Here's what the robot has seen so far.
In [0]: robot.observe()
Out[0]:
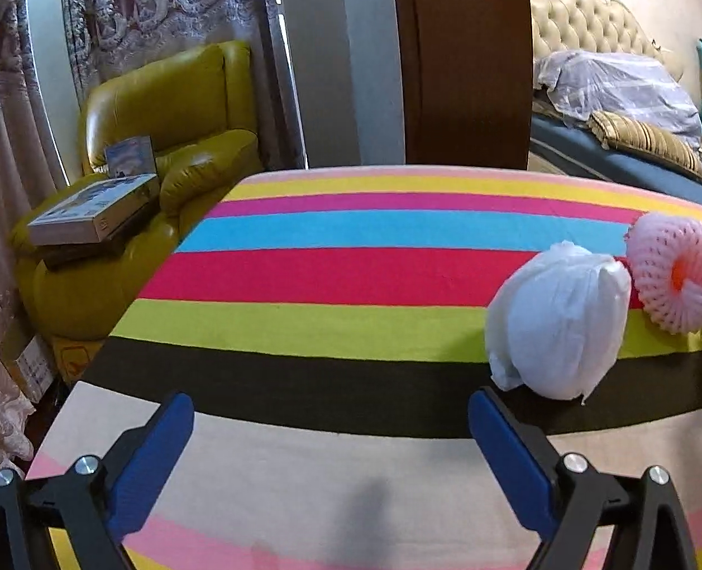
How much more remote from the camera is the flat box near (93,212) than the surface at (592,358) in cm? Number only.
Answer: 60.2
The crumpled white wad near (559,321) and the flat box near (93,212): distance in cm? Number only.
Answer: 99.4
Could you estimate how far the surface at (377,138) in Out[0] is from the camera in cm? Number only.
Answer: 128.8
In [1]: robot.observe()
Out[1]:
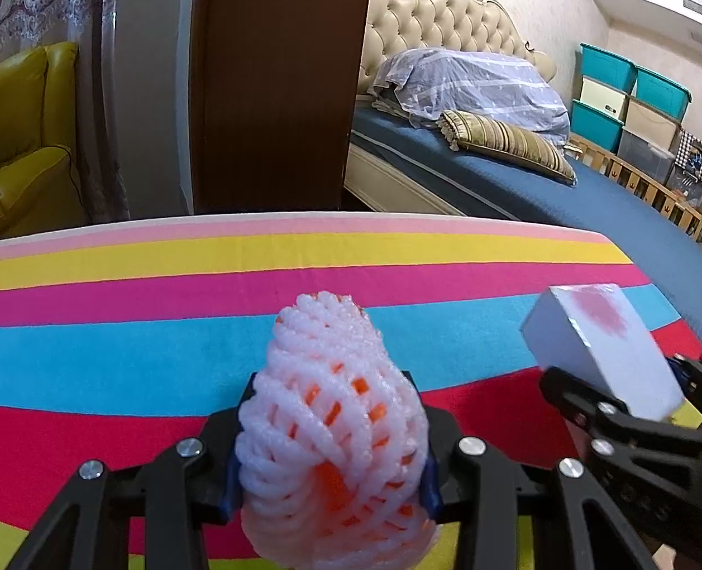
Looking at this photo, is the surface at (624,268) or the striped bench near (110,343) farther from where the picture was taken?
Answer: surface at (624,268)
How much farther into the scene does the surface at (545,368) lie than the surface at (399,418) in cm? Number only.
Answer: 7.3
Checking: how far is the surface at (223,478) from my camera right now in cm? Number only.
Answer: 6.9
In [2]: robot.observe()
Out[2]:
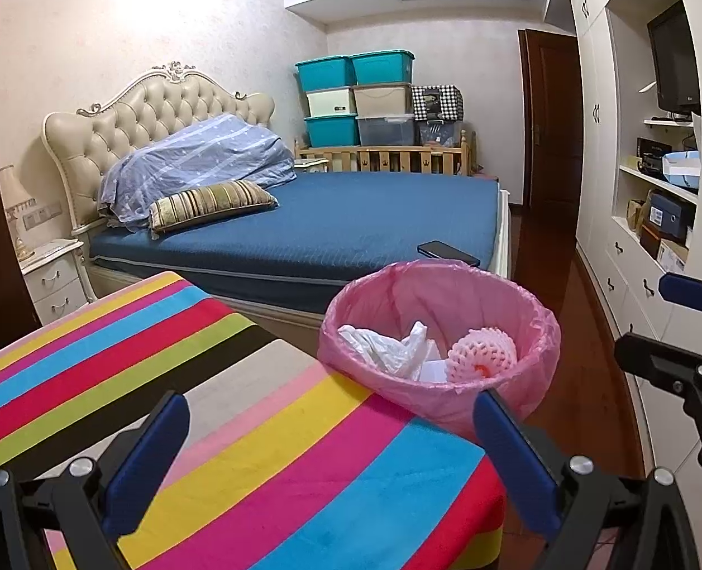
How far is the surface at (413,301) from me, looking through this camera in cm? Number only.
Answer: 45.9
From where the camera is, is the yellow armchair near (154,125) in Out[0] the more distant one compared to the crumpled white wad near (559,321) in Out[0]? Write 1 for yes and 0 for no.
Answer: 1
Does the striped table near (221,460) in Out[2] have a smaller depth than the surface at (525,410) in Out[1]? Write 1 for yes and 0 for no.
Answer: 0
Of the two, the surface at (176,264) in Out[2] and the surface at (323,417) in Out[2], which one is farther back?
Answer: surface at (176,264) in Out[2]
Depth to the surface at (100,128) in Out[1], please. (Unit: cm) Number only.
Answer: 102.6
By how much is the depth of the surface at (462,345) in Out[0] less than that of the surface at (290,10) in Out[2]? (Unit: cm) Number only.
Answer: 274.4
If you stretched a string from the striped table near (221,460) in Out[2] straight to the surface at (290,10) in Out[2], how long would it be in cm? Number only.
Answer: 425.6
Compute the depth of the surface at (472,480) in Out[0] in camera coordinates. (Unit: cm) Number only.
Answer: 12.6
